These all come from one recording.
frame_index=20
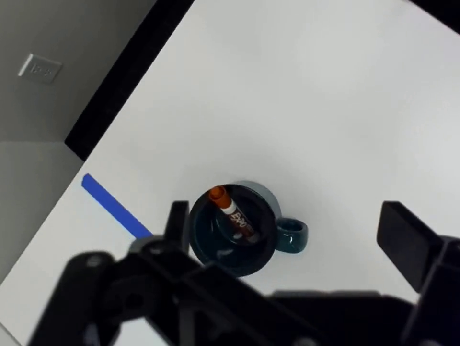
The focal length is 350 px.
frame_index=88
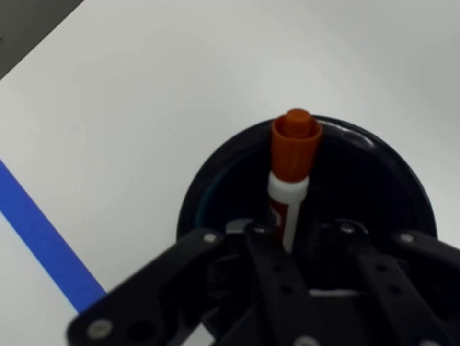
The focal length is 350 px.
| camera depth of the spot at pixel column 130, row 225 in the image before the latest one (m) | 0.511 |
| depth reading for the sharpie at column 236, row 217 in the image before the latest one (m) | 0.401 |
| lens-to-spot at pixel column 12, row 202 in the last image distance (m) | 0.244 |
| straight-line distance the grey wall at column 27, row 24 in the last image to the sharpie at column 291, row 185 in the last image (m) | 0.848 |
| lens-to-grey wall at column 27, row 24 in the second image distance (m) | 0.762 |
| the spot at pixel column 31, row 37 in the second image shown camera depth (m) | 0.791 |
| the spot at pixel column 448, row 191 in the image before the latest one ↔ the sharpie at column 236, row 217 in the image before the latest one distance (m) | 0.245 |
